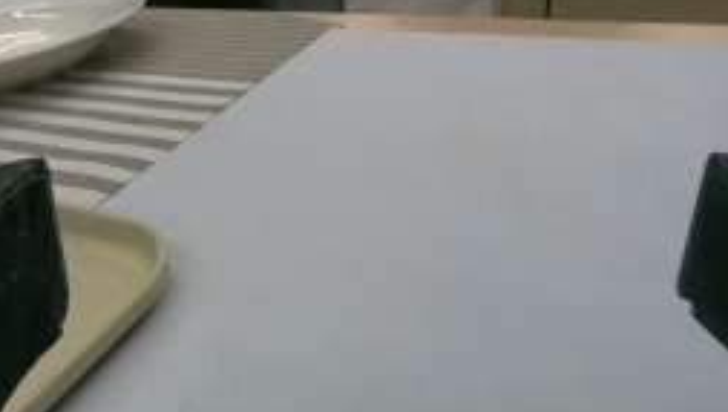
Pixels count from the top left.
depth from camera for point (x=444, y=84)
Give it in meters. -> I'd estimate 0.368 m.
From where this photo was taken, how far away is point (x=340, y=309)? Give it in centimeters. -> Looks like 21.5 cm.
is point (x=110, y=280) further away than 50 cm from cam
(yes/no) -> no
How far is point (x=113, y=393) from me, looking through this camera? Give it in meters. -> It's 0.190 m away.
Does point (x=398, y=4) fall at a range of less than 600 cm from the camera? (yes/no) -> yes
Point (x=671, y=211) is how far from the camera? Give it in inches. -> Looks like 9.7 in.
